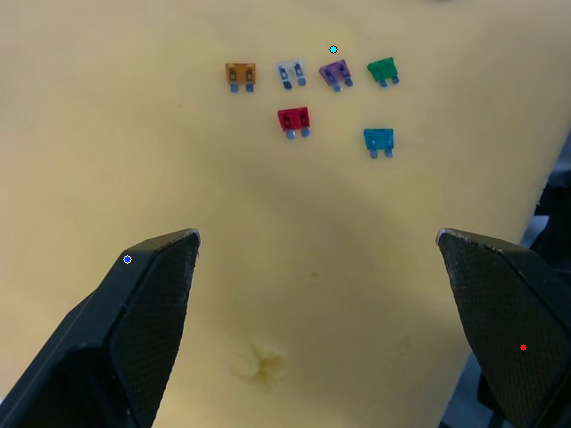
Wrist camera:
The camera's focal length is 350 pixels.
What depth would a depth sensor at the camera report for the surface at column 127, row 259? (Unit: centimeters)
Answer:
7.3 cm
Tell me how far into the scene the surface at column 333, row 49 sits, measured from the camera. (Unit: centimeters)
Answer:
23.8 cm
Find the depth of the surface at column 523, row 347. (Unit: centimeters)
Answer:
6.7 cm
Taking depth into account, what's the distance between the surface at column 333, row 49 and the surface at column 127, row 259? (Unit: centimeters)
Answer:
21.4 cm
